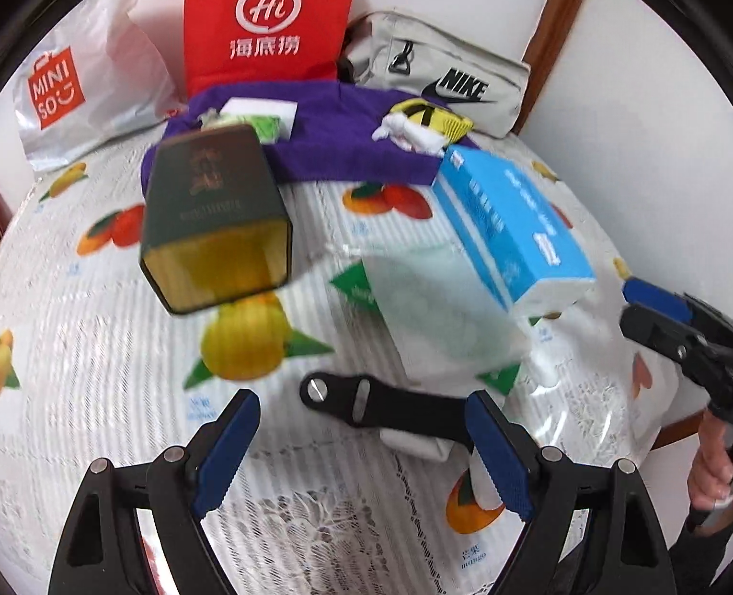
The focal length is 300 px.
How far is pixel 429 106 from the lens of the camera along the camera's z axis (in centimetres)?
34.2

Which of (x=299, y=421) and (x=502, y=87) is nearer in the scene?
(x=299, y=421)

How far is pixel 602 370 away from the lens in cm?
20.6

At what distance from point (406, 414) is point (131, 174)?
13.19 inches

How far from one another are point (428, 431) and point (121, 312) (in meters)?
0.20

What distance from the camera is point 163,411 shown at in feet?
0.40

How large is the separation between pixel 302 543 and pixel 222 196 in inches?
7.01

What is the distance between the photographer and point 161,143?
0.15m

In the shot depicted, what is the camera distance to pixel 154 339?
14.2cm

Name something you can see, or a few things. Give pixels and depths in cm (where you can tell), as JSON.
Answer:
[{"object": "knotted white cloth", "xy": [408, 135], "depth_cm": 29.4}, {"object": "blue tissue box", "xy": [506, 226], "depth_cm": 18.8}, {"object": "black strap", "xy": [381, 410], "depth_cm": 13.8}, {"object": "purple fleece towel", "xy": [338, 140]}, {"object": "green tissue pack", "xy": [267, 125], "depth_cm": 22.6}, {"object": "yellow-and-black pouch", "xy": [437, 118], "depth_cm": 32.4}]

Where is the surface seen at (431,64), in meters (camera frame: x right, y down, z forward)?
(0.101, -0.360, 0.340)

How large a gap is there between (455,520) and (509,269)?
165 mm

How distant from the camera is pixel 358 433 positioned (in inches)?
5.62

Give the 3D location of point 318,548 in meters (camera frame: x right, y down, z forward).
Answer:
(-0.023, 0.122, 0.103)

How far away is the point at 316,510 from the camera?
0.12m

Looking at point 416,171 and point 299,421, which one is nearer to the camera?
point 299,421

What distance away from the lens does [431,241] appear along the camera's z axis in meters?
0.24

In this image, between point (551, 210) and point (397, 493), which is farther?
point (551, 210)
